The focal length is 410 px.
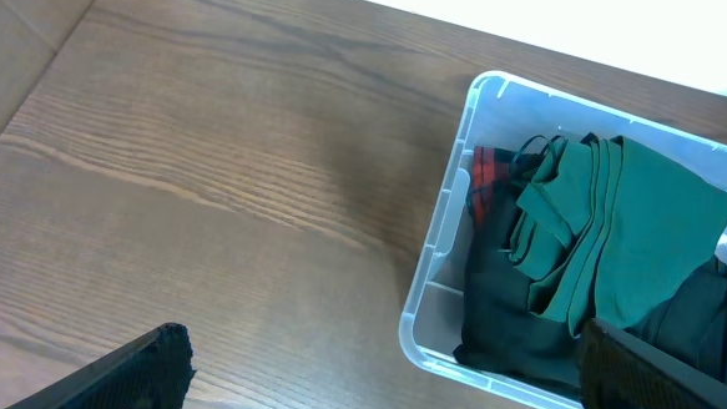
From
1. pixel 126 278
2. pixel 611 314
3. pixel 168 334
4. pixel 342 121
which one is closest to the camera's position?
pixel 168 334

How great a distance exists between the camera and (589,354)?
3.50 inches

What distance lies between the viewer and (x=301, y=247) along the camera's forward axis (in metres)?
0.456

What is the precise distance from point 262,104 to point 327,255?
213 mm

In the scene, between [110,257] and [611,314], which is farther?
[110,257]

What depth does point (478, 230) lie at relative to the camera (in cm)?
42.8

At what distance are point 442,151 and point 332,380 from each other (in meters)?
0.291

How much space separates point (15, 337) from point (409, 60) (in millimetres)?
545

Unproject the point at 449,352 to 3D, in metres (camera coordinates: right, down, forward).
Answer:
(0.090, 0.154, 0.422)

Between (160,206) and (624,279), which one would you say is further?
(160,206)

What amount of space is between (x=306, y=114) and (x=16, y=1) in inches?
13.86

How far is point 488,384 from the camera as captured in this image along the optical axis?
297mm

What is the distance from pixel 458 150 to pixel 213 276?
28.9 centimetres

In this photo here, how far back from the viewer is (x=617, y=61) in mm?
552

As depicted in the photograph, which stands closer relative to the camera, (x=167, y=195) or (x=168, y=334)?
(x=168, y=334)

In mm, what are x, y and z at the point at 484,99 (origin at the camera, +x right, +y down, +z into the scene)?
(119, -104, 395)

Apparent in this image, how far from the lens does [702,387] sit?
6.1cm

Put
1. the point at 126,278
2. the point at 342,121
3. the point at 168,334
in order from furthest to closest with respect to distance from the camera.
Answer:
the point at 342,121 > the point at 126,278 > the point at 168,334

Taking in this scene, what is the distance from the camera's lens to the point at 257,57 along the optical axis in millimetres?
539

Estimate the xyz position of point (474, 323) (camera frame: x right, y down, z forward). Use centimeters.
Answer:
(9.8, 10.5, 35.5)

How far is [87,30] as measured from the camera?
1.780 feet

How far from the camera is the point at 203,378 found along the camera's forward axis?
408mm

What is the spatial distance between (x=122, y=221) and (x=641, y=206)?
523mm
